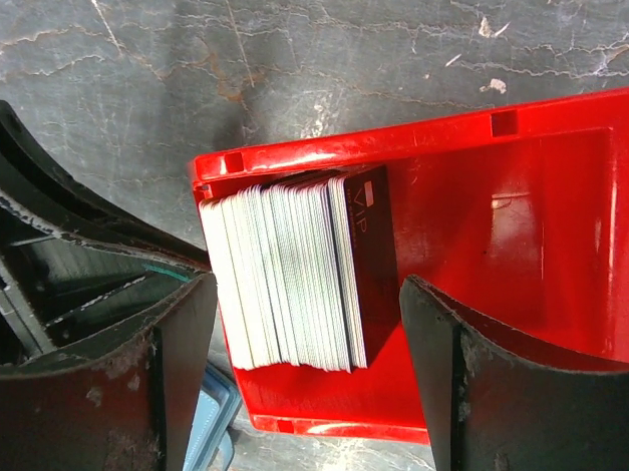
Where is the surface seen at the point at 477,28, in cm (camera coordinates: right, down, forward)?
(7.3, -9.3, 17.5)

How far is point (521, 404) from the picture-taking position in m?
0.065

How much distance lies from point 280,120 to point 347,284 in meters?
0.103

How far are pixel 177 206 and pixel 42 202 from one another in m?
0.105

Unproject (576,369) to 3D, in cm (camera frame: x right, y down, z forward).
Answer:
(4.1, 2.1, 6.1)

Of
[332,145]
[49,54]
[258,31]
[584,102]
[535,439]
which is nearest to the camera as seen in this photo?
[535,439]

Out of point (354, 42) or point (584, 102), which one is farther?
point (354, 42)

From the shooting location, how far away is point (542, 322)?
19.4 centimetres

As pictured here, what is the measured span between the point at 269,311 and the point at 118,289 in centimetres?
7.1

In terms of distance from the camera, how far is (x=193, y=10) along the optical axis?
0.701 feet

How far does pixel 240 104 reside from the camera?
0.719ft

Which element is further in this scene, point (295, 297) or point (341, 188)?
point (295, 297)

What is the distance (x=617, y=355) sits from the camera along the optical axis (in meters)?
0.135

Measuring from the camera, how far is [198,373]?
0.125 metres

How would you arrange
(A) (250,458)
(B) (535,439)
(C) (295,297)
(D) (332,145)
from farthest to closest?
(A) (250,458) > (C) (295,297) > (D) (332,145) > (B) (535,439)

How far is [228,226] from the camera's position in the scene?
6.89 inches

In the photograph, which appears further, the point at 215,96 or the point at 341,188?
the point at 215,96

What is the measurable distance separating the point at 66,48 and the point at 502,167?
0.876 feet

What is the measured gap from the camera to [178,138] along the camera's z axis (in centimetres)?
23.7

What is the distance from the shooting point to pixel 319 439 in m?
0.264

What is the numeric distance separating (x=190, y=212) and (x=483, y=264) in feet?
0.571

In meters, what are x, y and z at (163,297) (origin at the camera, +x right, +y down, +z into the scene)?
(-0.076, 0.031, 0.197)
